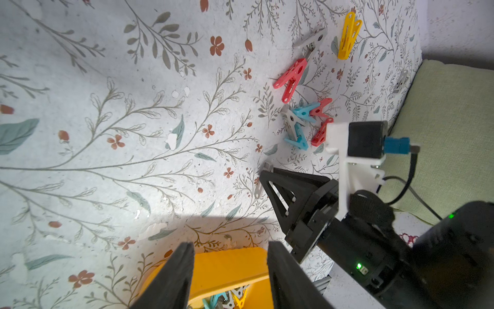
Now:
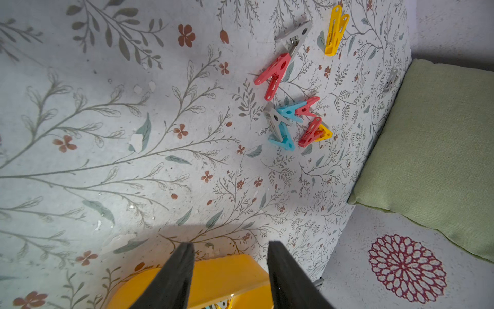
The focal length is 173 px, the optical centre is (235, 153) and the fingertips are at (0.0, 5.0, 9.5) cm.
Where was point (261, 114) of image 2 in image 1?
[278, 115]
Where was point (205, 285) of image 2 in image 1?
[223, 273]
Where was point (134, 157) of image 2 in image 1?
[169, 154]
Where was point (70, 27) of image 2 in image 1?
[126, 43]
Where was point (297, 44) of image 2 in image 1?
[312, 50]
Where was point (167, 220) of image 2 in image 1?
[193, 212]
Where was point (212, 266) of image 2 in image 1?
[230, 256]
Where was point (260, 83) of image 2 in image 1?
[278, 87]
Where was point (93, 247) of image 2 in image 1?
[132, 233]
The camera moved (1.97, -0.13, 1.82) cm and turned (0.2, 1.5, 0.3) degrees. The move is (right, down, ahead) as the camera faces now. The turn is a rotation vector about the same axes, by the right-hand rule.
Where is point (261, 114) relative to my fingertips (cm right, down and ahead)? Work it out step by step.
Match in image 1: (278, 115)
Lens distortion: small, but non-square pixels can throw off triangulation
Estimated depth: about 22.8 cm
Right of the camera: about 3.4 cm
Down from the camera: about -4.8 cm
Offset = (right, down, depth) - fingertips = (3.4, -4.8, 22.8) - (0.0, 5.0, 9.5) = (3.4, -9.8, 13.3) cm
Between the fingers? no
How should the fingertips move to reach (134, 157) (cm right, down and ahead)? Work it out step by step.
Match in image 1: (169, 154)
Lens distortion: small
Corrected for the turn = (169, 154) rotated by (-0.2, -1.5, -0.3) degrees = (164, 155)
Shift in x = 164 - 134 = 30 px
Pixels from centre = 164 - 235 = -71 px
Depth = (focal length * move right - pixels from centre * move ahead) / shift = (173 * 1.97 - (-71) * 1.82) / 30 = (340.81 - (-129.22)) / 30 = 470.03 / 30 = 15.7 cm
Right of the camera = (x - centre x) * depth / focal length = (134 - 235) * 15.7 / 173 = -9.2 cm
Down from the camera = (y - centre y) * depth / focal length = (157 - 153) * 15.7 / 173 = 0.4 cm
Offset = (right, down, depth) - fingertips = (-9.2, 0.4, 15.7) - (0.0, 5.0, 9.5) = (-9.2, -4.6, 6.2) cm
Between the fingers? no
